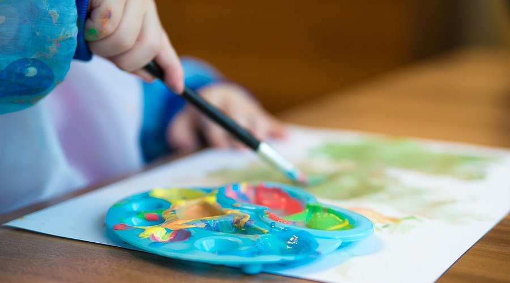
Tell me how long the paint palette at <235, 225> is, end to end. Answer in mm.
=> About 170 millimetres.
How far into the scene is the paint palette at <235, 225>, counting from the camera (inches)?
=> About 23 inches.
